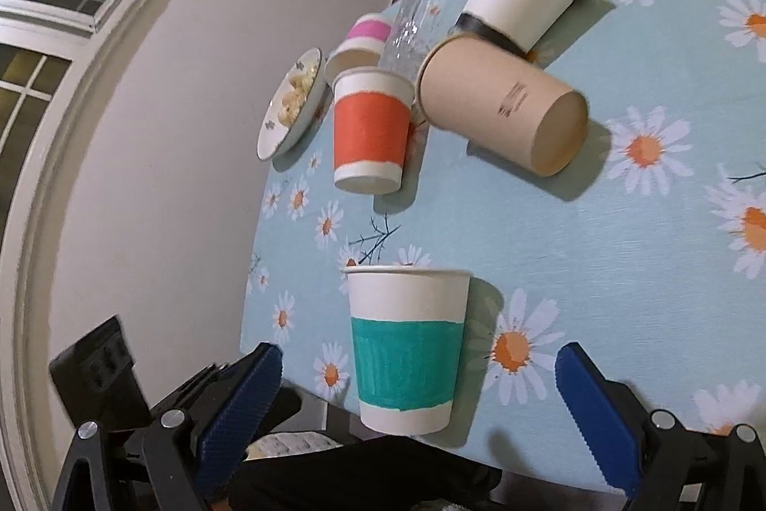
Q1. Using column numbers that increase to the right, is the column of the plain tan paper cup at (x=477, y=91) the bigger number compared with the pink-topped cup at (x=361, y=48)?
A1. Yes

Q2. If the pink-topped cup at (x=361, y=48) and the plain tan paper cup at (x=477, y=91) traded places, would the plain tan paper cup at (x=477, y=91) end up to the left or right of the pink-topped cup at (x=361, y=48)?
A2. Left

Q3. A list sorted from nearest to farthest from the camera puts the teal-sleeved paper cup at (x=408, y=312) before the pink-topped cup at (x=361, y=48). Is that order wrong or correct?
A3. Correct

